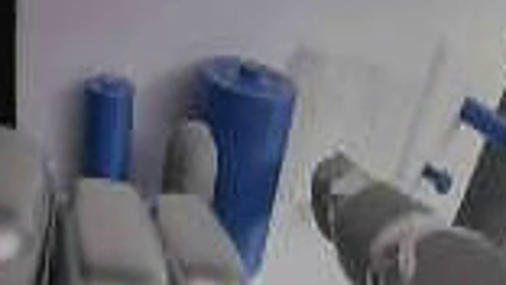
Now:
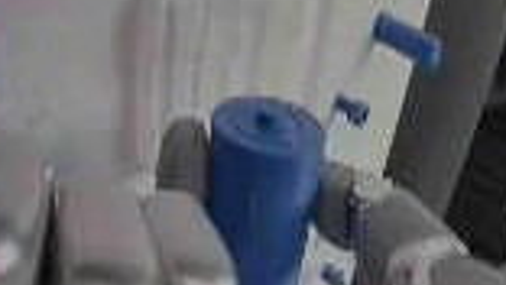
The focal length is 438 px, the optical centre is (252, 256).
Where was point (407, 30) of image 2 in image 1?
[486, 113]
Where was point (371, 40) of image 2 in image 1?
[458, 121]
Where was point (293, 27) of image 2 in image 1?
[392, 98]
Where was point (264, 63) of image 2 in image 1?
[366, 126]
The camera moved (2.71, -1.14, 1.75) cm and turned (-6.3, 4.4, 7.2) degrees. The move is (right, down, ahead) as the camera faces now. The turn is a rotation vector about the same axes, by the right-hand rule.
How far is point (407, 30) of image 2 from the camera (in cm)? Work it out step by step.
Match in image 1: (486, 113)
Lens distortion: too large to triangulate
Depth ~ 23.2 cm
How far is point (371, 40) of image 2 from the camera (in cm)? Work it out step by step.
Match in image 1: (458, 121)
Lens distortion: too large to triangulate
Depth ~ 25.6 cm
